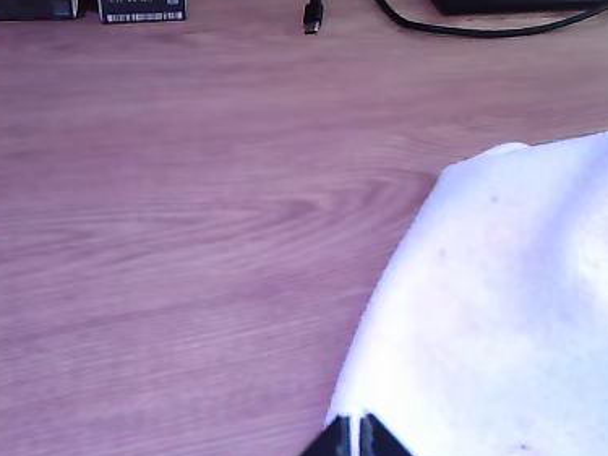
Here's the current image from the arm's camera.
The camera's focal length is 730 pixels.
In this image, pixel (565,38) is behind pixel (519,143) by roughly 12.3 cm.
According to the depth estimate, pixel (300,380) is 25.1 cm from the camera.
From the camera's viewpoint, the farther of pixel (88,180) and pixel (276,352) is pixel (88,180).
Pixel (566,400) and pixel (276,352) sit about 10.1 cm from each other.
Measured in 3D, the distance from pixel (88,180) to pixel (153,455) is 14.5 cm.
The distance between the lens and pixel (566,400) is 24.1 cm.
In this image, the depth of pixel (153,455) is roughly 22.6 cm.
